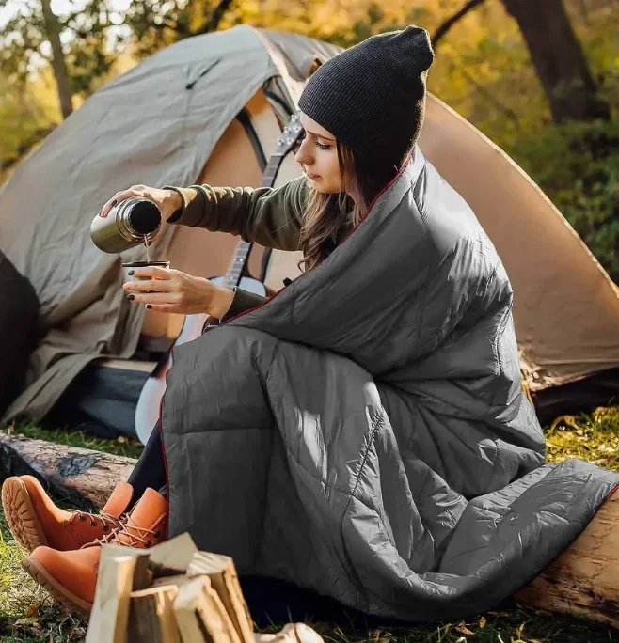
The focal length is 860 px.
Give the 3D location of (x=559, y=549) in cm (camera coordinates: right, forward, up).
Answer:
(46, 160, -42)

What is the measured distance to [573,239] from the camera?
3068 millimetres

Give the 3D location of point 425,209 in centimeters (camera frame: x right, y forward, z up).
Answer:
(22, 165, 22)

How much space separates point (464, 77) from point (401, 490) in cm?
570

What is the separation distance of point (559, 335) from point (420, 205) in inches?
62.6

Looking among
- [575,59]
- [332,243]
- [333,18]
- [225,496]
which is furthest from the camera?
[333,18]

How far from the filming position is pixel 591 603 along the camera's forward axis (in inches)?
63.1

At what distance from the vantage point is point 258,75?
3059mm

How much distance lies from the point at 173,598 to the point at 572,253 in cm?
234

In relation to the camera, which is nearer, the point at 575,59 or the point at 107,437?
the point at 107,437

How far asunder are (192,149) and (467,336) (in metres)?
1.70

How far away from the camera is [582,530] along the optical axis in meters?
1.63

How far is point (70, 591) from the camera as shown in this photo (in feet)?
4.98

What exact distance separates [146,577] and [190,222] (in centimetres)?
107

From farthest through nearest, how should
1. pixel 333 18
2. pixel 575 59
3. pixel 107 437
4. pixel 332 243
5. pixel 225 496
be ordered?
pixel 333 18
pixel 575 59
pixel 107 437
pixel 332 243
pixel 225 496

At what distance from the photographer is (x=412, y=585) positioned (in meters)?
1.49

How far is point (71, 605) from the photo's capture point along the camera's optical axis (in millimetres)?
1538

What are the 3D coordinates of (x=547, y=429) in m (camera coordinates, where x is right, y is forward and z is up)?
(0.80, 2.90, -0.36)

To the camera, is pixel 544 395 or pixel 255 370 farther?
pixel 544 395

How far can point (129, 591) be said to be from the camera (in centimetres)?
110

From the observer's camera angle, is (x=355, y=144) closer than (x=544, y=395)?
Yes

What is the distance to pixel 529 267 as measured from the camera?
306 centimetres

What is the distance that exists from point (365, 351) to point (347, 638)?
532mm
